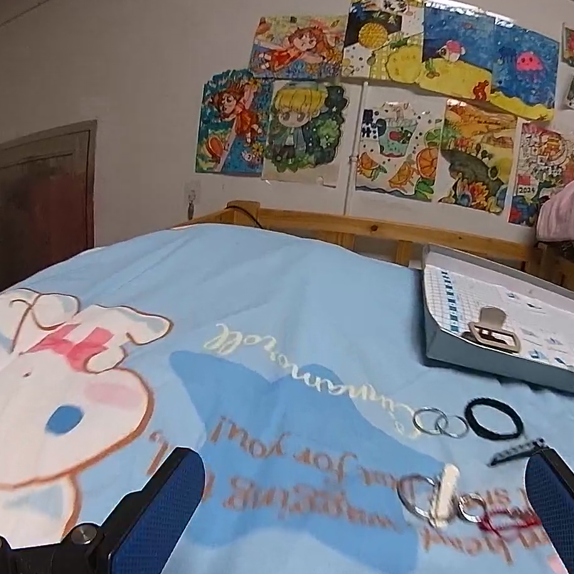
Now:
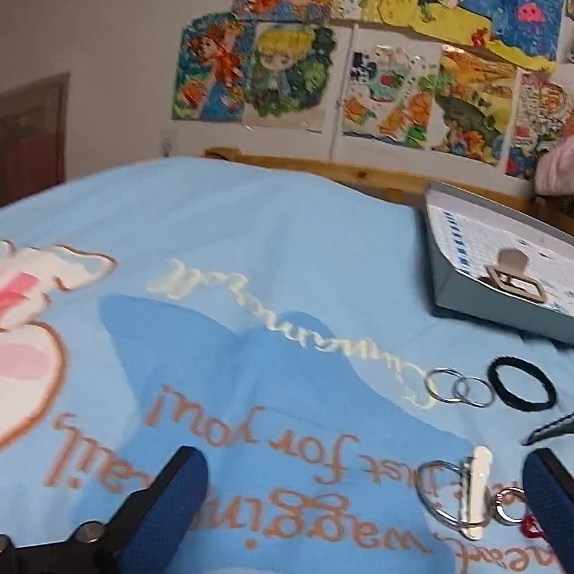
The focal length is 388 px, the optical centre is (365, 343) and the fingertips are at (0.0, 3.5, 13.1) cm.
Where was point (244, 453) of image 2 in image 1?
[276, 462]
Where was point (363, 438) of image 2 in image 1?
[360, 456]
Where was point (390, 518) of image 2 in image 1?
[375, 508]
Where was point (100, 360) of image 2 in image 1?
[175, 397]
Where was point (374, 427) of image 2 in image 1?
[370, 449]
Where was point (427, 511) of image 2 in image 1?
[404, 507]
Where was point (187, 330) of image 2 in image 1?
[234, 378]
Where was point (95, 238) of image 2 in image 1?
[151, 300]
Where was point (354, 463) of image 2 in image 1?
[352, 472]
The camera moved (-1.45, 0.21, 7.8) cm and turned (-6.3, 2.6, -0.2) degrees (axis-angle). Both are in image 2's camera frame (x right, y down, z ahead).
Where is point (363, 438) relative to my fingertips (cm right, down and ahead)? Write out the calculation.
In image 1: (360, 456)
Lens distortion: too large to triangulate
Estimated depth ≈ 18.6 cm
Right of the camera = (x - centre x) * depth / focal length = (363 - 365) * 18.6 / 388 = -0.1 cm
Down from the camera = (y - centre y) * depth / focal length = (438 - 343) * 18.6 / 388 = 4.6 cm
Offset = (right, down, depth) - fingertips = (-0.1, 4.6, 18.6) - (0.0, 3.5, 13.1) = (-0.1, 1.1, 5.5) cm
Between the fingers? no
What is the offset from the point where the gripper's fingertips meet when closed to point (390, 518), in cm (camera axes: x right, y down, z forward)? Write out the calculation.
In image 1: (375, 508)
Lens distortion: significant, but it mostly cancels in the depth
With the camera's turn undone = (375, 508) rotated by (6.3, -2.6, 0.2) degrees = (357, 460)
Shift in y = 460 - 518 = -58 px
Pixels from centre = 460 - 343 = 117 px
Depth = (focal length * move down - pixels from centre * move ahead) / shift = (388 * 0.21 - 117 * 7.8) / (-58) = (81.48 - 912.6) / (-58) = -831.12 / (-58) = 14.3 cm
Right of the camera ≈ 1.0 cm
Down from the camera ≈ 7.0 cm
Offset = (right, down, depth) - fingertips = (1.0, 7.0, 14.3) - (0.0, 3.5, 13.1) = (1.0, 3.5, 1.2) cm
Between the fingers? no
